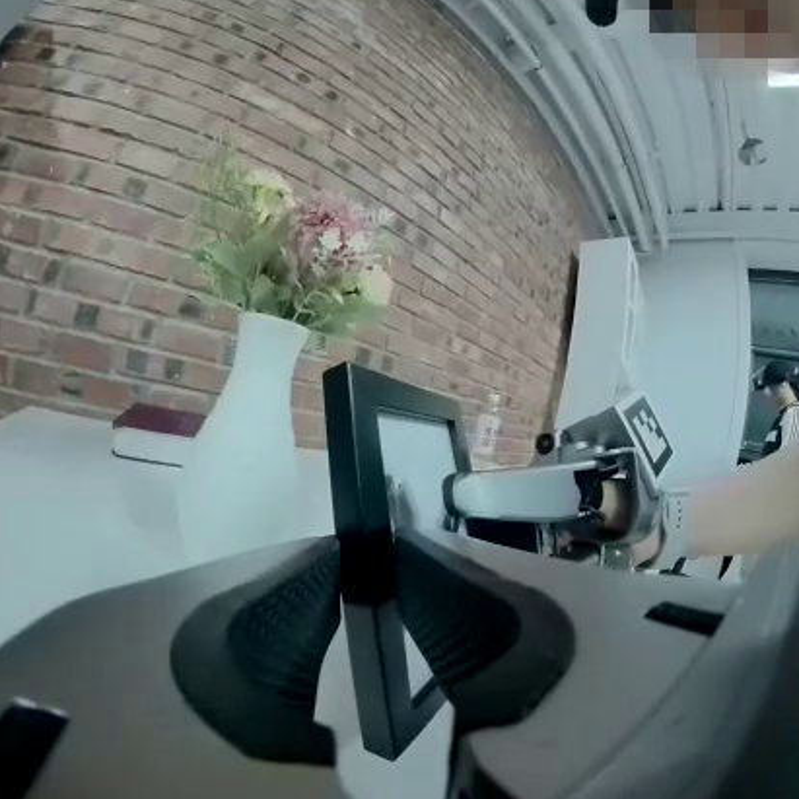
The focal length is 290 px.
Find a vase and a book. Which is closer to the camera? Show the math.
Vase: pixel (247, 430), depth ≈ 20.5 cm
Book: pixel (158, 434), depth ≈ 33.4 cm
Compare the depths: 20.5 < 33.4
Answer: vase
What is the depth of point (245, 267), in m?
0.192
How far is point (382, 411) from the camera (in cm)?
12.1
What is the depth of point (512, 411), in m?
1.153
